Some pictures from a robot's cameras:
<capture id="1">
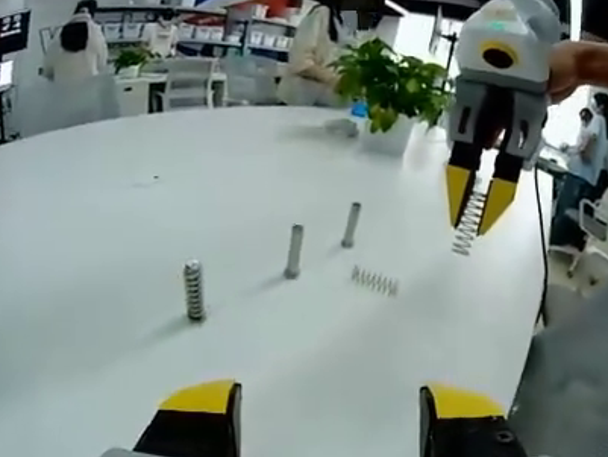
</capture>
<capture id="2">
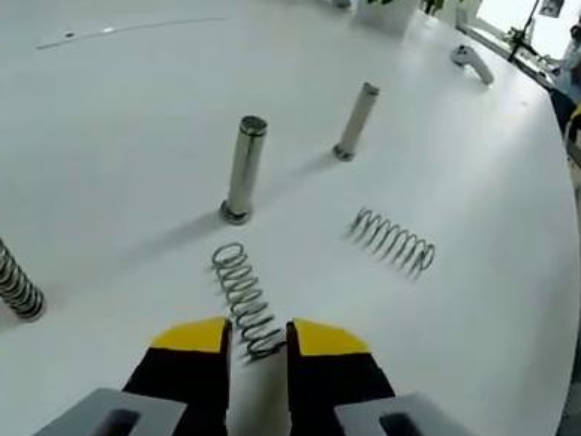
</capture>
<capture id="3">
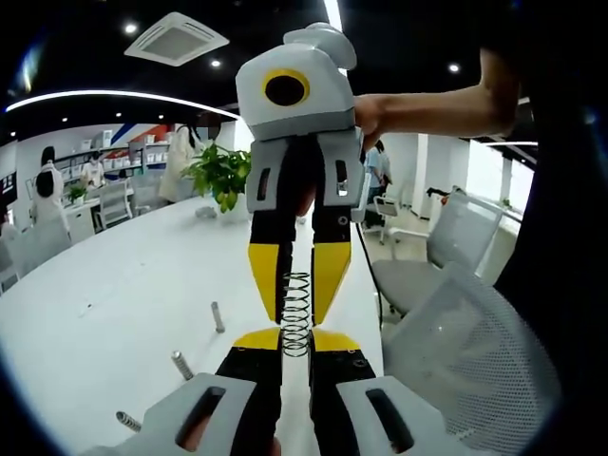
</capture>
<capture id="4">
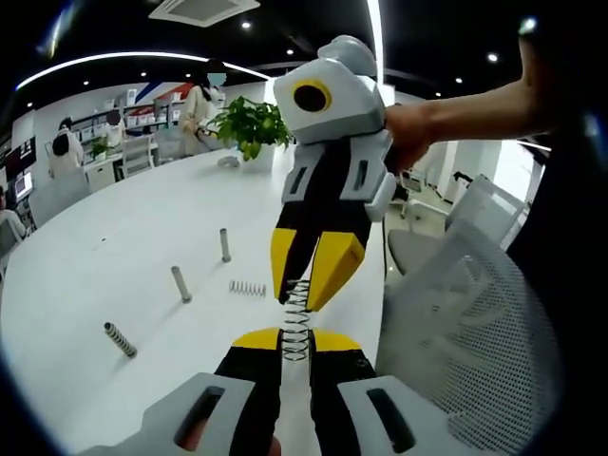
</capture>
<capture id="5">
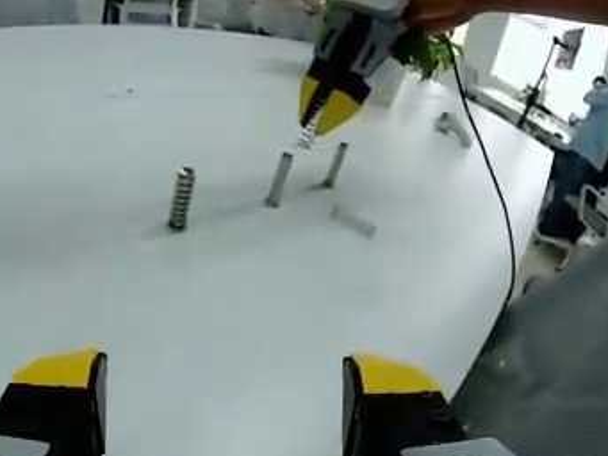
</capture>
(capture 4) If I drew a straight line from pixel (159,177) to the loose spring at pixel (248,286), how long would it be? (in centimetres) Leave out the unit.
82.1

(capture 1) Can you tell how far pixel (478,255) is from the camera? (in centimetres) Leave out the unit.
43.8

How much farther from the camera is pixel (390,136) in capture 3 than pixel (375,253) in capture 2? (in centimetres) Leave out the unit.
425.9

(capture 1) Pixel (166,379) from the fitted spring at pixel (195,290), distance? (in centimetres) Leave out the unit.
7.5

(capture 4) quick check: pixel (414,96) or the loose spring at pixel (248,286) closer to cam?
loose spring at pixel (248,286)

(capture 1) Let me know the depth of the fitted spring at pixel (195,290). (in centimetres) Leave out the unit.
24.3

